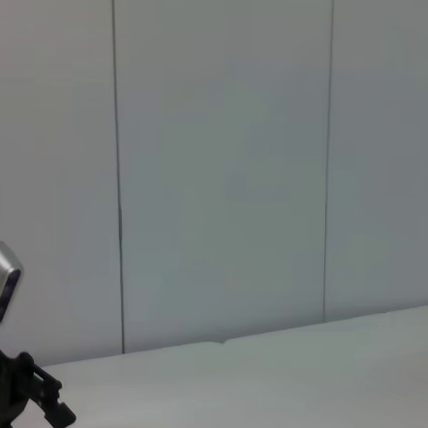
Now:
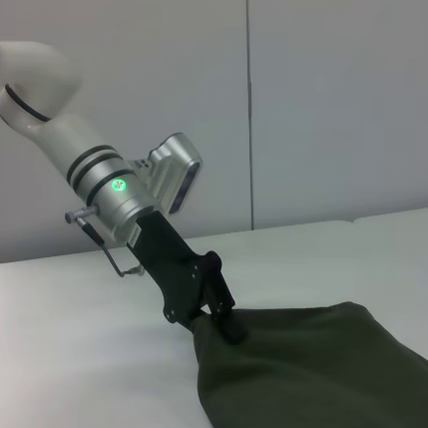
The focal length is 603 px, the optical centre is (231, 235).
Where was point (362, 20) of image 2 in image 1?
[226, 154]
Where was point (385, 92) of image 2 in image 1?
[249, 219]
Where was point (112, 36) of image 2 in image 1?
out of view
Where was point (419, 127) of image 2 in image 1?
[282, 252]
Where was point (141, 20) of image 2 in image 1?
[8, 144]
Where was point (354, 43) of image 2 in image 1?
[220, 174]
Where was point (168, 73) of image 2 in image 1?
[34, 195]
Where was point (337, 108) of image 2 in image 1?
[205, 233]
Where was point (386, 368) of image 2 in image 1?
out of view
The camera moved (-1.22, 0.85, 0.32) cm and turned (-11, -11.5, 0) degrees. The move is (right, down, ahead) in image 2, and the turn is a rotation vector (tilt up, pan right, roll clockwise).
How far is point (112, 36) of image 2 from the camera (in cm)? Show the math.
Same point in image 1: out of view, so can't triangulate
Depth by eye ≈ 83.9 cm
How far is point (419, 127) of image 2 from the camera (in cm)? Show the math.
Same point in image 1: (282, 252)
Lens distortion: small
Corrected for the turn = (282, 252) rotated by (11, 11.5, 0) degrees = (410, 133)
Shift in x = 410 - 419 = -9 px, too small to triangulate
Depth by eye ≈ 100.4 cm
